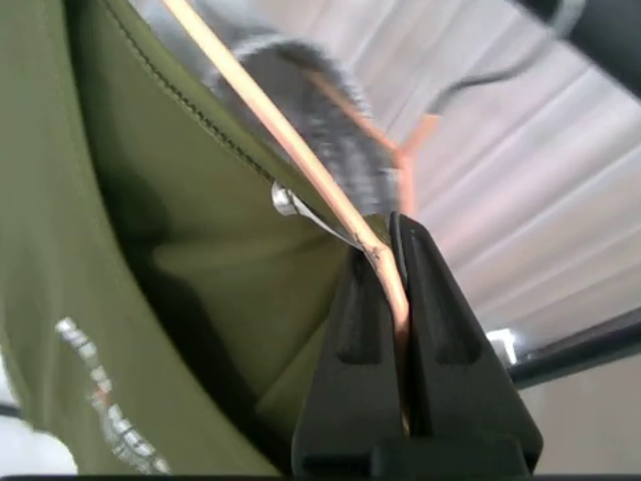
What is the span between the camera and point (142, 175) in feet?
0.692

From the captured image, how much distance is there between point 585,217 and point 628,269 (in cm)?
31.2

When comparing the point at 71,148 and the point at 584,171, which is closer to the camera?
the point at 71,148

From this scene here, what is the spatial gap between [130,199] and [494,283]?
51.30 inches

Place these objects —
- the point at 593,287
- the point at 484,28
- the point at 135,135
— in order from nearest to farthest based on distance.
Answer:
the point at 135,135
the point at 484,28
the point at 593,287

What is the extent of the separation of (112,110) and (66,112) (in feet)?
0.077

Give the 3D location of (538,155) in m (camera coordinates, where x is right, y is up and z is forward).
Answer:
(0.465, 0.181, 0.882)

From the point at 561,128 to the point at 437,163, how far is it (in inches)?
10.05

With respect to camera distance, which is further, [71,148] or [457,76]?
[457,76]

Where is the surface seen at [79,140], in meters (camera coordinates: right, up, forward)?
(-0.113, 0.047, 0.210)

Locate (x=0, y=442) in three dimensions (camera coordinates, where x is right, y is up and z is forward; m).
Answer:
(-0.613, -0.390, 0.863)

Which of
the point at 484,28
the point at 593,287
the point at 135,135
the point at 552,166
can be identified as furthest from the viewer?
the point at 593,287

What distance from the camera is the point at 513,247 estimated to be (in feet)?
3.823

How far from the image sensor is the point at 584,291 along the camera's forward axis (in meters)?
1.307

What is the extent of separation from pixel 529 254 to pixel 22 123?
3.953ft

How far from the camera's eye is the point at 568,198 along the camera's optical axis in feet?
3.203

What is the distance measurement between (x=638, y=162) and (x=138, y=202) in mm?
1009

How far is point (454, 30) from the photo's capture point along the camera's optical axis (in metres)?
0.688

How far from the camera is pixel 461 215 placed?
108.0cm

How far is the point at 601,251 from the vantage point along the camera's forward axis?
1125 millimetres

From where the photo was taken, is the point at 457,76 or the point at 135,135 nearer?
the point at 135,135

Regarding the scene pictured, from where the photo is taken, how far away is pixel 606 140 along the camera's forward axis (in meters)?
0.827

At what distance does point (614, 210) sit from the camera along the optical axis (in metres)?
0.986
